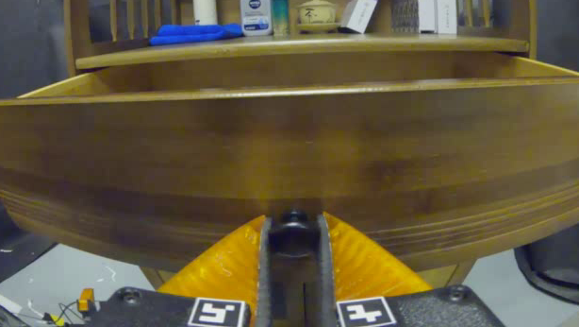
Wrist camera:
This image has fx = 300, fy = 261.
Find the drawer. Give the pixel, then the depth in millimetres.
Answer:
[305, 159], 147mm
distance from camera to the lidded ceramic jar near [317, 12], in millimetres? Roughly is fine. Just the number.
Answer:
475
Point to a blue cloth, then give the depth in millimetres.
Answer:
[195, 32], 444mm
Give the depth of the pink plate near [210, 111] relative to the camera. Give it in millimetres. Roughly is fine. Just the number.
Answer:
Not in the image
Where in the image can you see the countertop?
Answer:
[300, 47]
